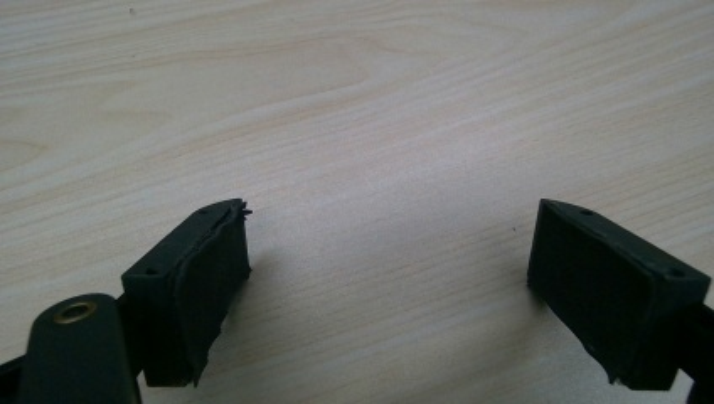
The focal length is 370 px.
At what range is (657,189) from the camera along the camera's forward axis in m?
0.117

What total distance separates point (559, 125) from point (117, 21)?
0.186m

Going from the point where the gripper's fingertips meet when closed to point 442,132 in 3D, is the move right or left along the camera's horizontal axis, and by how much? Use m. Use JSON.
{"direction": "right", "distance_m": 0.020}

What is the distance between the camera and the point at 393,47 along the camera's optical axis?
14.8 cm

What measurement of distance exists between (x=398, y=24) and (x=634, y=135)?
9.9 centimetres

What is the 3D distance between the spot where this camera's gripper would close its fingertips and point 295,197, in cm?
3.1

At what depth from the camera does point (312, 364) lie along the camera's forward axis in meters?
0.094

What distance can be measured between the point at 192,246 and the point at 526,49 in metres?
0.145

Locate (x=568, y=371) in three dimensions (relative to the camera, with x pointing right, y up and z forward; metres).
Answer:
(0.054, -0.043, 0.092)

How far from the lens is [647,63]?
5.63 inches

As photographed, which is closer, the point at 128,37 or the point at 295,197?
the point at 295,197

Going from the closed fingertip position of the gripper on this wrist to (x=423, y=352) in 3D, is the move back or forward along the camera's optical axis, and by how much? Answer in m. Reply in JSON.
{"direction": "back", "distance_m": 0.019}

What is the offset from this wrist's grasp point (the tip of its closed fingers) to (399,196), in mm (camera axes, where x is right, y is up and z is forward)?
(4, 9, 3)

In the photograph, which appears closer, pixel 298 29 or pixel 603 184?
pixel 603 184

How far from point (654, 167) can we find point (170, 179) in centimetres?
16.0

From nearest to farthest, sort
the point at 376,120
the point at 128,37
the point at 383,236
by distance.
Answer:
the point at 383,236 → the point at 376,120 → the point at 128,37

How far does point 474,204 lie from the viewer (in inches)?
4.51

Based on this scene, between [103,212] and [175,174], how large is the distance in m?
0.024

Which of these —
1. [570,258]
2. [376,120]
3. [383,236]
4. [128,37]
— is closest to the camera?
[570,258]

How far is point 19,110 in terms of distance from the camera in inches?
5.29

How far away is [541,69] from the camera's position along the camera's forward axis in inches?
5.58

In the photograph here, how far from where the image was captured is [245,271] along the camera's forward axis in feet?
0.336

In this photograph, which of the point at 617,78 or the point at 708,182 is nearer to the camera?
the point at 708,182

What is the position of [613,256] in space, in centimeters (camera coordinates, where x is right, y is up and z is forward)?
(4.6, -1.0, 6.5)

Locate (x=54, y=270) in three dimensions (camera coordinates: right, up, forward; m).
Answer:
(-0.089, -0.020, 0.106)

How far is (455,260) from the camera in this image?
0.106 metres

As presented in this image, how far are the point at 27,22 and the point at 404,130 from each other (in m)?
0.170
